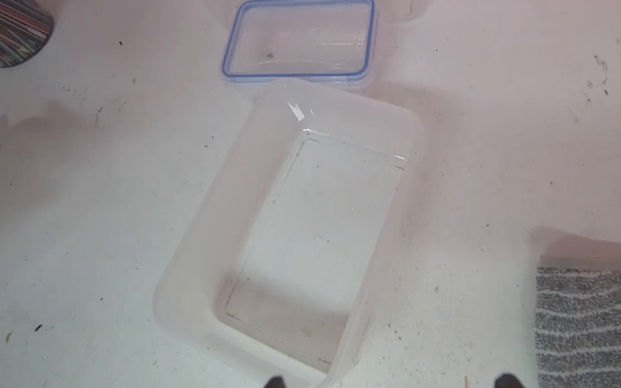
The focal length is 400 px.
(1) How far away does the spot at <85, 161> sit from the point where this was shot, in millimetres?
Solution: 446
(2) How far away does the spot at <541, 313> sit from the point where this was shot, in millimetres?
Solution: 243
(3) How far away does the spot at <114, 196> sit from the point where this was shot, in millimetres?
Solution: 419
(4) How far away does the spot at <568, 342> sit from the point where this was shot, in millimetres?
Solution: 232
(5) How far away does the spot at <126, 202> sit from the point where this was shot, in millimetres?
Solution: 413
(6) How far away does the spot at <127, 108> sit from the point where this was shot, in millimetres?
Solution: 457
